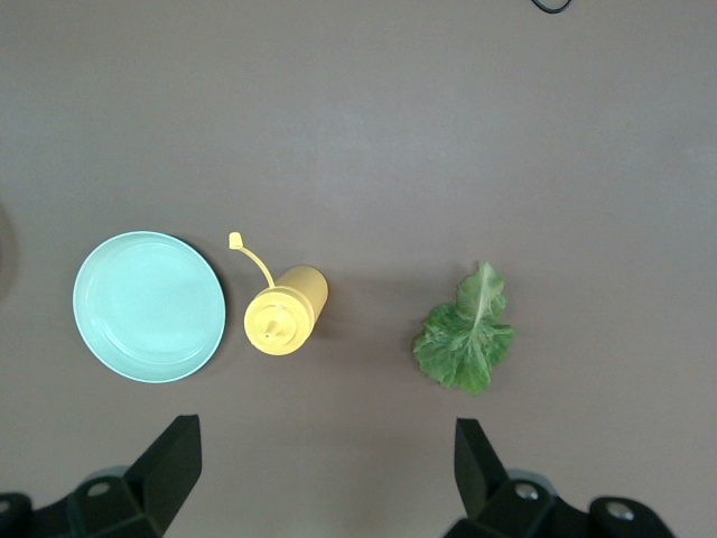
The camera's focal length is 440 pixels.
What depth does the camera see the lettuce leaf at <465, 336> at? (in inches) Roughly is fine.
21

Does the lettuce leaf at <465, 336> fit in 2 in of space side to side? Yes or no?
No

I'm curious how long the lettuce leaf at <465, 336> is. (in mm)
160

